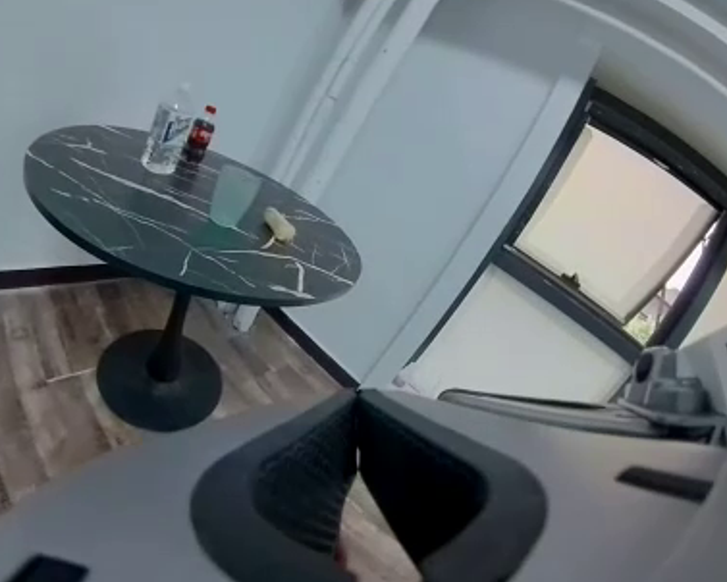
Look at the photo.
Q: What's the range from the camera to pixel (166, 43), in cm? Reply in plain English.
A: Looking through the camera, pixel (166, 43) is about 62.5 cm away.
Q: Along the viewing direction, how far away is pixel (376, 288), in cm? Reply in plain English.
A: From where the picture was taken, pixel (376, 288) is about 122.4 cm away.
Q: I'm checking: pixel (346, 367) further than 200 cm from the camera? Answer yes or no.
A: no
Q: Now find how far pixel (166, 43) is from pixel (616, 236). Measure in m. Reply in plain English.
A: Pixel (166, 43) lies at a distance from pixel (616, 236) of about 2.072 m.
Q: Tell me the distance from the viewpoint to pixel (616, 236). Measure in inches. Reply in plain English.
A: In this image, the depth of pixel (616, 236) is roughly 47.0 in.
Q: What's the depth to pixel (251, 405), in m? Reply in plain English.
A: The z-distance from the camera to pixel (251, 405) is 1.046 m.
